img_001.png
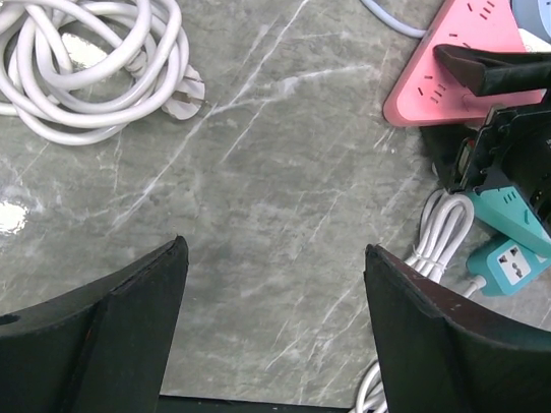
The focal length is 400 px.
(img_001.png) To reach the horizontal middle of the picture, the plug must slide left.
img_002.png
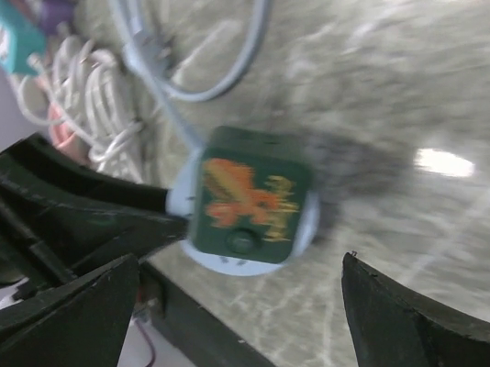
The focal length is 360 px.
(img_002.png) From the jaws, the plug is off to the left as seen in the photo.
